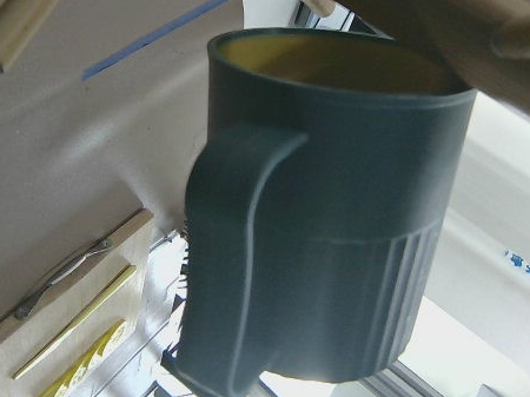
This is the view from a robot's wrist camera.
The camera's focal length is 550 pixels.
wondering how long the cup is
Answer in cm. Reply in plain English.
10.6 centimeters end to end.

